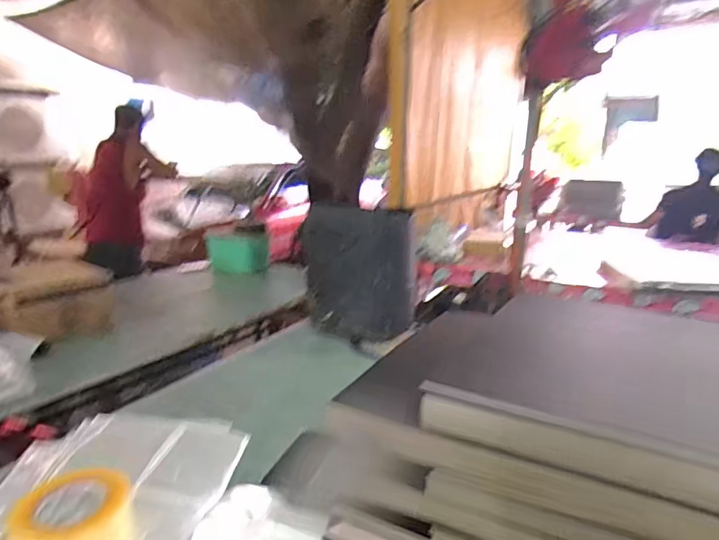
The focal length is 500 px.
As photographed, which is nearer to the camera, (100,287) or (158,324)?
(100,287)

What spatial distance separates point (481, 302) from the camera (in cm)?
200.9

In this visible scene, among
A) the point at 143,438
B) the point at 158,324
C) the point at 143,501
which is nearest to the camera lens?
the point at 143,501

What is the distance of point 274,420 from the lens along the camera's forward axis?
1.134 metres

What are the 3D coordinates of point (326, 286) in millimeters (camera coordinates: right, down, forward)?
(-93, 46, 1400)

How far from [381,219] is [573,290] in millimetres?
1303

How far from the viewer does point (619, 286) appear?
7.181ft

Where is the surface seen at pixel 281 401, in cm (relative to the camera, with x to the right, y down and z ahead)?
(-18.2, 30.7, 116.9)

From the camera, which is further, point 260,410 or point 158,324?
point 158,324

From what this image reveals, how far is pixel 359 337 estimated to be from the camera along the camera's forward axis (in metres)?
1.359

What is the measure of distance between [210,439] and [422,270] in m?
1.834

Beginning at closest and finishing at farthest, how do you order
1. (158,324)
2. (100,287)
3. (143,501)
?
(143,501)
(100,287)
(158,324)

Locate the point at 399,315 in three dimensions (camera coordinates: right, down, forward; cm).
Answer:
(11.0, 12.5, 138.5)

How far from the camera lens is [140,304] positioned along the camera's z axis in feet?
6.888

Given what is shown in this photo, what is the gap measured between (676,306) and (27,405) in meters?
2.289

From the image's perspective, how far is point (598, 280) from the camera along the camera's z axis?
7.601 feet

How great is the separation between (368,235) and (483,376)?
818mm

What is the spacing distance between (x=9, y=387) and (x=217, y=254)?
1.520m

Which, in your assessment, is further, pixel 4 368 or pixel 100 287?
pixel 100 287

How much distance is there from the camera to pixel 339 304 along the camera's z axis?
54.45 inches

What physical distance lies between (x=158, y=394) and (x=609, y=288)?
1903 millimetres

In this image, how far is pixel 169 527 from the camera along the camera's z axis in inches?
26.36

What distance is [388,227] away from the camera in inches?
51.86
